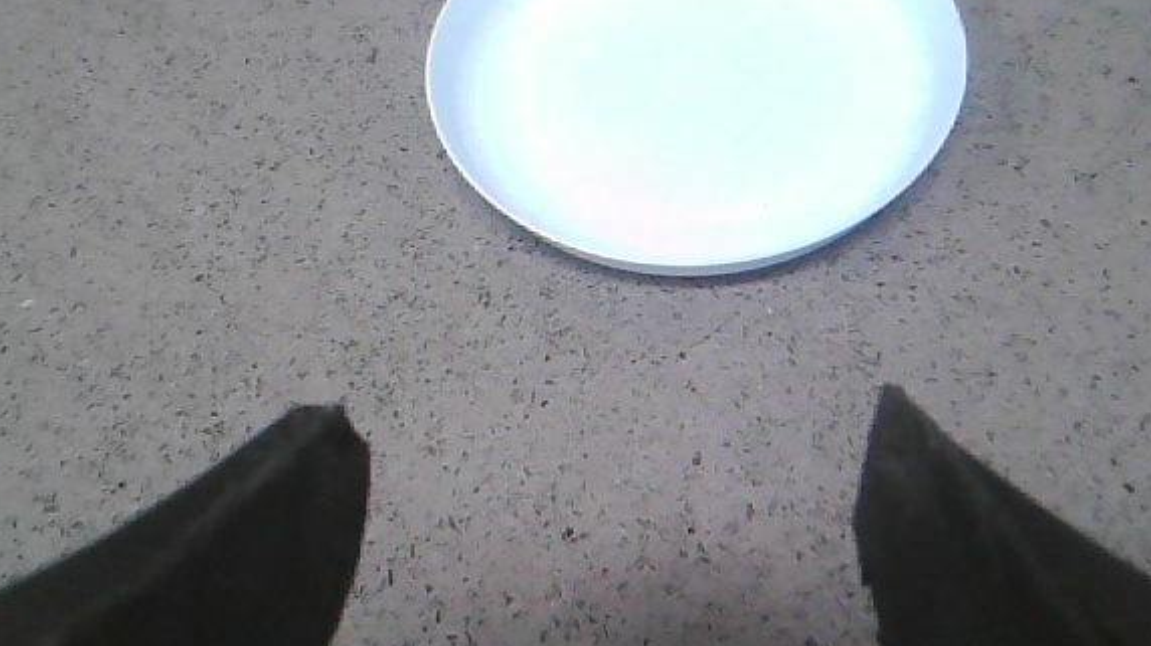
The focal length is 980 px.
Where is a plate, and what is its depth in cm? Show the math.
Position in the image: (689, 73)
Edge pixels: (427, 75), (964, 75)
Apparent size = 964 - 427 = 537 px
Actual size ≈ 18.3 cm
Distance from the camera = focal length · actual size / apparent size = 980 · 18.3 / 537 = 33.4 cm
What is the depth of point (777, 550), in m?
0.262
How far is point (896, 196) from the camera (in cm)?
30.1
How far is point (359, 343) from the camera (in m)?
0.309
